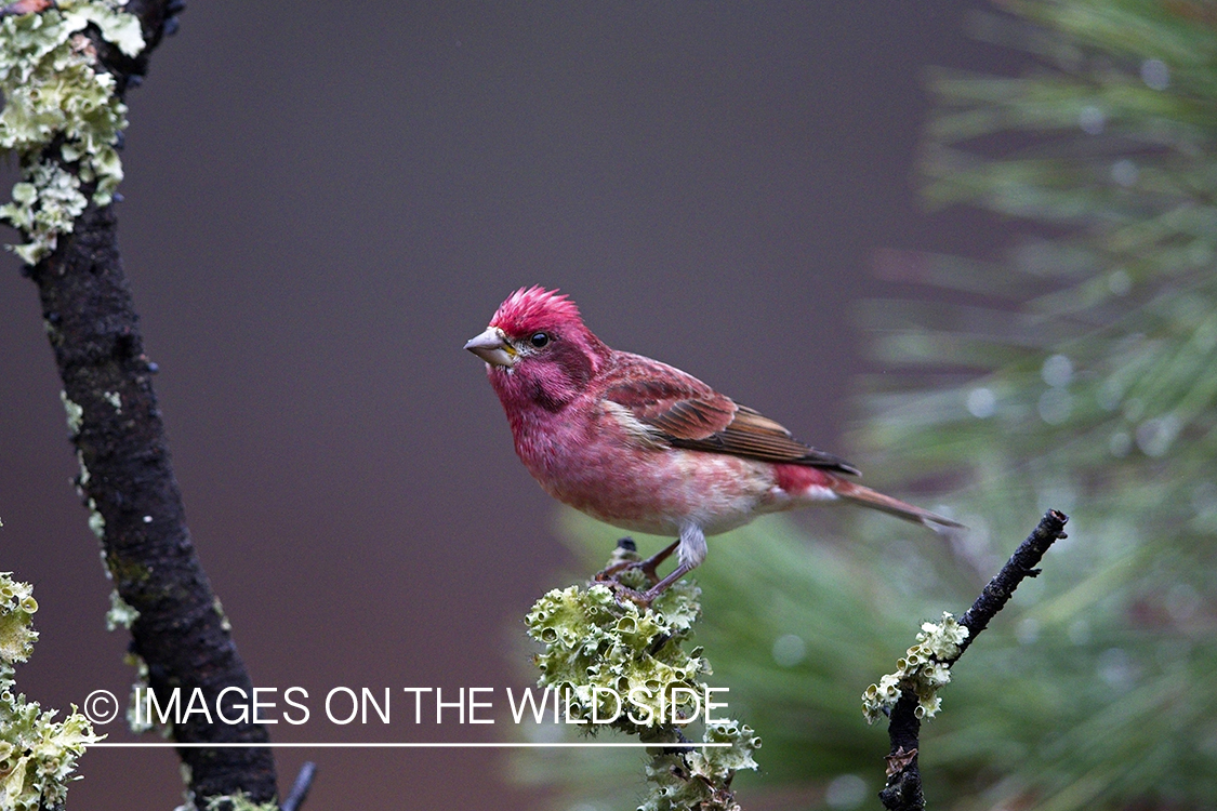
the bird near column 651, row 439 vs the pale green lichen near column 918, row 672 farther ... bird
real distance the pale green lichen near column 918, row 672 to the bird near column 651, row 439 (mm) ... 141
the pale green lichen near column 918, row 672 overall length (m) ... 0.030
